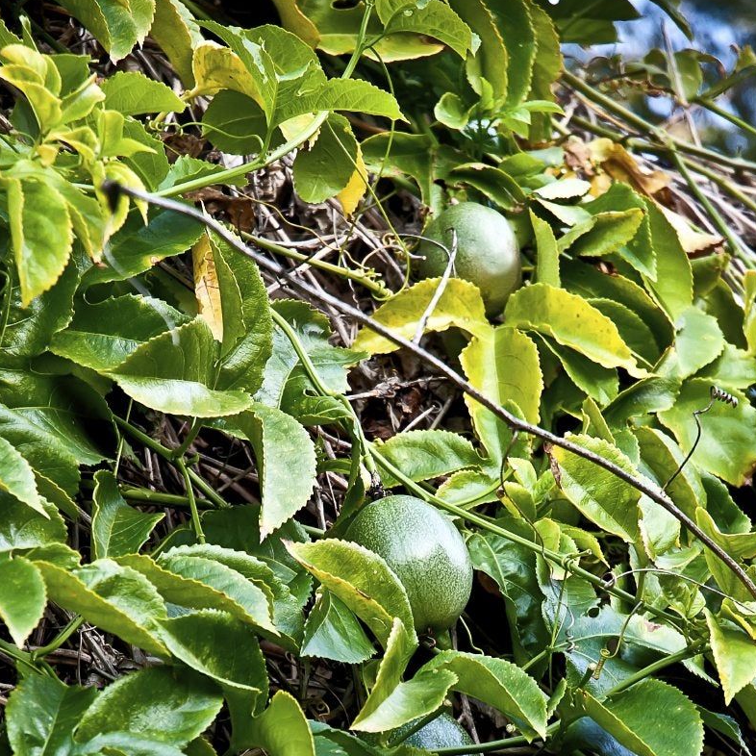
How far off is the point at (x=532, y=613) from the green passion fruit near (x=418, y=556)? Answer: ~9.7 cm
How far off is the point at (x=433, y=747) from the point at (x=576, y=334)? Answer: ~27.1 cm
What's the camera depth reading for the green passion fruit near (x=418, y=556)? Answer: ~90.2 cm
Which object, the point at (x=576, y=334) or the point at (x=433, y=747), has more distance to the camera? Answer: the point at (x=576, y=334)
Let me know whether the point at (x=532, y=613) is farther from the camera than 58 cm. Yes or no? Answer: yes
distance camera the point at (x=365, y=240) Answer: ~112.3 cm
